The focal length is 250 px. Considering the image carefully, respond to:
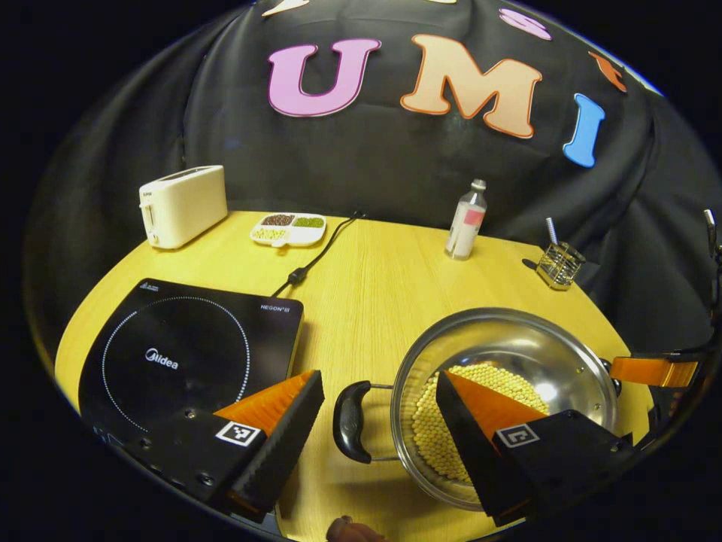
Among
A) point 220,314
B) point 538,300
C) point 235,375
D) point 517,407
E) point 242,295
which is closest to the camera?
point 517,407

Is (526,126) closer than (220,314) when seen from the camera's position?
No

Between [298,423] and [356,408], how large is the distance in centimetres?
4.5

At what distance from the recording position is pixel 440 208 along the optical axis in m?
0.585

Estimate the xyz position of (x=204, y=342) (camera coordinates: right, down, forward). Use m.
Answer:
(-0.152, 0.075, 0.188)

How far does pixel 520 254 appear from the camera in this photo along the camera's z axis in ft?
1.770

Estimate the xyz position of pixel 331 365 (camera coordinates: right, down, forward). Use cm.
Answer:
(-3.4, 11.5, 24.1)

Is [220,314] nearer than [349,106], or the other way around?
[220,314]

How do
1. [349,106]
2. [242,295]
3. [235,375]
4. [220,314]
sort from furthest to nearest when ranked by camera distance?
[349,106] > [242,295] > [220,314] > [235,375]

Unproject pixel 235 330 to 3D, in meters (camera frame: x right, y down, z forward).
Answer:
(-0.125, 0.065, 0.208)

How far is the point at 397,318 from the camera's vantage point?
1.028 feet

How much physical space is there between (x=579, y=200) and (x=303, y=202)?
32.33 inches

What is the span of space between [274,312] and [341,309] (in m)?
0.106

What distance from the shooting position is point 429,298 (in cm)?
35.7

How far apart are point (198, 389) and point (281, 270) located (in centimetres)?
26.5

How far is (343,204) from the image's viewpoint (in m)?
0.616

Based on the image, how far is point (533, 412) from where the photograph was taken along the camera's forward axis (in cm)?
7.3

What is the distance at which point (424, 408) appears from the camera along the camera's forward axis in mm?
179

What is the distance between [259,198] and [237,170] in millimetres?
123

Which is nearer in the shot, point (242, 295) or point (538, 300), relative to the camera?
point (242, 295)

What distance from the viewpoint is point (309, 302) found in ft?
1.072

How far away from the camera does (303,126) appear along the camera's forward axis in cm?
48.8

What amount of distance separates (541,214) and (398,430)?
718 millimetres
